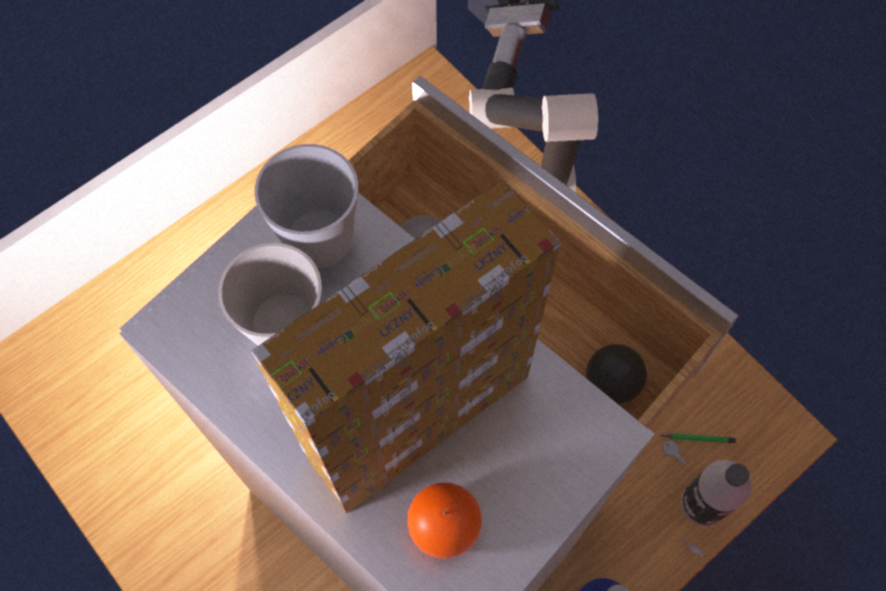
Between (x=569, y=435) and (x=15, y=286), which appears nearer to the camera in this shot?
(x=569, y=435)

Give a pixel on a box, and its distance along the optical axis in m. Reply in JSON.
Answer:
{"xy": [414, 344], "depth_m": 0.618}

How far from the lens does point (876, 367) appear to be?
2.368 m

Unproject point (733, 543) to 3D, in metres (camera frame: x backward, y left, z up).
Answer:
(-2.204, -0.650, -0.555)

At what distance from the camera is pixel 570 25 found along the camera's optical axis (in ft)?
9.108

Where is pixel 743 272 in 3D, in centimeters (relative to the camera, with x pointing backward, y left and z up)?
(-246.9, -75.3, 5.7)

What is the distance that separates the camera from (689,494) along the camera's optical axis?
4.822ft

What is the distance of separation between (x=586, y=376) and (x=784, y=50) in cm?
203.1

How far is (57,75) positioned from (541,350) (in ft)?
7.336

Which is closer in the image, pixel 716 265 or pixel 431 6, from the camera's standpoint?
pixel 431 6

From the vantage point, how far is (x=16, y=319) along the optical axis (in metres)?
1.622

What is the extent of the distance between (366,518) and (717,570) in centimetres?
154.8

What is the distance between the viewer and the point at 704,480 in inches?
54.99

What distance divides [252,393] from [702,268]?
179.0 centimetres

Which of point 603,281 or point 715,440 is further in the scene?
point 715,440

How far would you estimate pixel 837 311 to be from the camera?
2427mm

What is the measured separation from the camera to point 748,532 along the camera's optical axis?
2.213 metres

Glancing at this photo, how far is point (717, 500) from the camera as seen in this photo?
4.534 ft
